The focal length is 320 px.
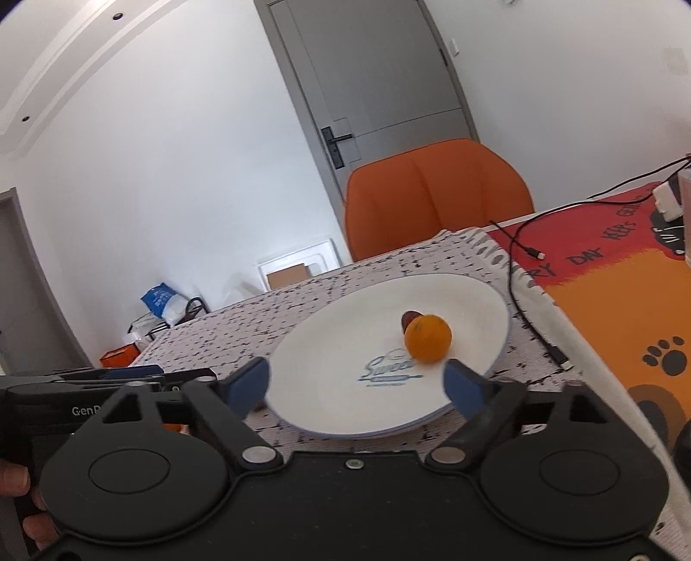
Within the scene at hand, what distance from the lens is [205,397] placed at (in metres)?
0.077

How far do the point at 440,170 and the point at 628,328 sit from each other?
0.670m

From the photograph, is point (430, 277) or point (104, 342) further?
point (104, 342)

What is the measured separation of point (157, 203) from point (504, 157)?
6.523 ft

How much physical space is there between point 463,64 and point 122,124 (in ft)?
6.788

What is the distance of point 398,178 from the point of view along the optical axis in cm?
77.5

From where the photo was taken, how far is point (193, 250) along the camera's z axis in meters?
1.829

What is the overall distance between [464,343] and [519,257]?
0.628 feet

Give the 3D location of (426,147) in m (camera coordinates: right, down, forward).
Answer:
(0.193, -0.371, 0.804)

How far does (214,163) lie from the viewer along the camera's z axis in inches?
64.32

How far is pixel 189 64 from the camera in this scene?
1.390 m

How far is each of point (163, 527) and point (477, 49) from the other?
157.6 centimetres

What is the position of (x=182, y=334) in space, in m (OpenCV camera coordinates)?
(-0.332, 0.096, 0.554)

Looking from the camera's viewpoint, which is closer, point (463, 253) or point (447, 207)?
point (463, 253)

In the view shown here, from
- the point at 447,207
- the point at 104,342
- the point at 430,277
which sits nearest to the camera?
the point at 430,277

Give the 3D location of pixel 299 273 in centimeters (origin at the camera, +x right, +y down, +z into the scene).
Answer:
(-31.6, -6.3, 180.6)

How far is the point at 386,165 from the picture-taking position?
0.789 metres

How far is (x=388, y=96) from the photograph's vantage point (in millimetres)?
1478

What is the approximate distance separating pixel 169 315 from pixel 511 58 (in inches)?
85.46

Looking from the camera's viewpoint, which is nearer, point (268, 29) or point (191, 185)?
point (268, 29)

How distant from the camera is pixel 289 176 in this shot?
166.1 cm

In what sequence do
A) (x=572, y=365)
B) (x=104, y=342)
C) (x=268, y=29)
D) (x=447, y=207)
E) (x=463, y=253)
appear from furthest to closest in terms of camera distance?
(x=104, y=342) → (x=268, y=29) → (x=447, y=207) → (x=463, y=253) → (x=572, y=365)

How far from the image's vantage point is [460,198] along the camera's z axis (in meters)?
0.771
